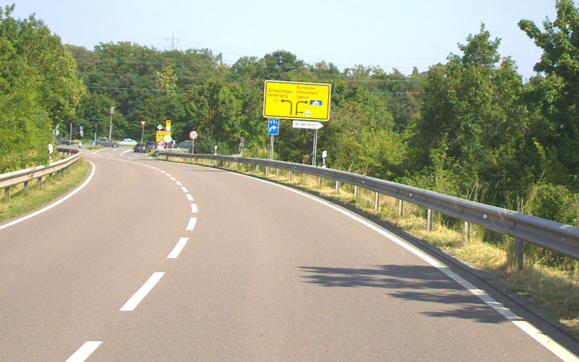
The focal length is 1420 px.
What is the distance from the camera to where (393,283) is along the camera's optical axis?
15.3 meters

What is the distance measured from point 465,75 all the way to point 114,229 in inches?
1015

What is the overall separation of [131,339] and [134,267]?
618 centimetres

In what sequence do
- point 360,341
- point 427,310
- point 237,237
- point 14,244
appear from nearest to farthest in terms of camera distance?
1. point 360,341
2. point 427,310
3. point 14,244
4. point 237,237

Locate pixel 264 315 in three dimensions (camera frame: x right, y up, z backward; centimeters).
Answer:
(-22, -118, -1243)

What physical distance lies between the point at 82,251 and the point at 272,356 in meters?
9.27

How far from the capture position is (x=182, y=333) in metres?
11.3

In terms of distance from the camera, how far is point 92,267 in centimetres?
1703

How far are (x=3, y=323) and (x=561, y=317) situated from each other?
4845 millimetres

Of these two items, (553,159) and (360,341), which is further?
(553,159)

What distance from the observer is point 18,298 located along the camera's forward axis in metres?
13.6

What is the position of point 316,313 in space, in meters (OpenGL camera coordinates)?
(0.25, -1.19, -12.79)

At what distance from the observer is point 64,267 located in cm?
1697

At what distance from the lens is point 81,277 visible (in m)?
15.8

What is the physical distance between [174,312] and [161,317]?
0.20 metres

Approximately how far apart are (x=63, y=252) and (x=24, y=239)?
2554mm

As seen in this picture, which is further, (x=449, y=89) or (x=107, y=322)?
(x=449, y=89)

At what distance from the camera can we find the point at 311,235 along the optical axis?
2288 centimetres

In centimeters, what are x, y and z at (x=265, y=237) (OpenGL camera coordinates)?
(-37, -89, -2227)

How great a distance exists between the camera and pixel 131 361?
9820 millimetres

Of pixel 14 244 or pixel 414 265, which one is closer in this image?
pixel 414 265

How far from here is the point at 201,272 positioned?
16.5 m

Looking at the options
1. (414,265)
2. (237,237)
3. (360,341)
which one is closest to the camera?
(360,341)
